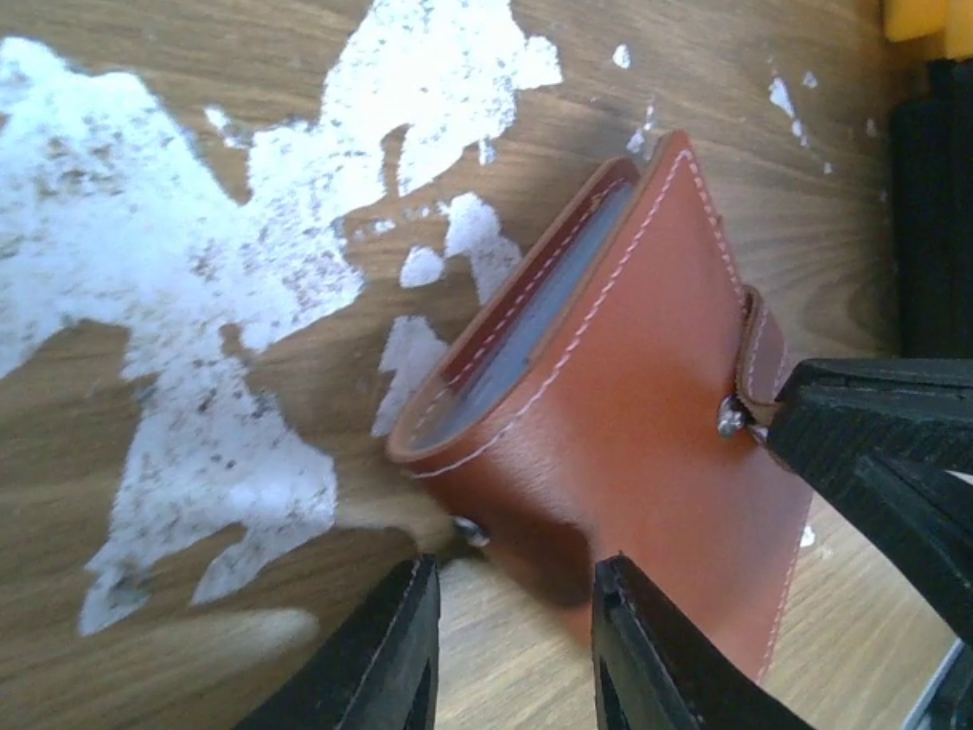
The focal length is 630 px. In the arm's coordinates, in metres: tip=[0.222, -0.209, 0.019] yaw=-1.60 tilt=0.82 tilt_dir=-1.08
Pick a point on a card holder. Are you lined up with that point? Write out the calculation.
Card holder: at (570, 431)
Where the gripper would land, going straight down: (506, 594)
Offset right in the picture ≈ 0.002 m
Offset up in the picture ≈ 0.026 m
Picture right, in the arm's axes = (cos(yaw), sin(yaw)) = (cos(-1.60), sin(-1.60)) = (-0.029, -1.000)
Picture up, in the arm's axes = (-sin(yaw), cos(yaw)) = (1.000, -0.029)
Move = offset right × picture right + offset up × picture up = 0.002 × (-0.029, -1.000) + 0.026 × (1.000, -0.029) = (0.026, -0.003) m
Target = tip + move = (0.222, -0.209) + (0.026, -0.003) = (0.248, -0.212) m
Distance to move = √(0.026² + (-0.003)²) = 0.026 m
Lined up (within 0.02 m)? 0.026 ≥ 0.02, so no
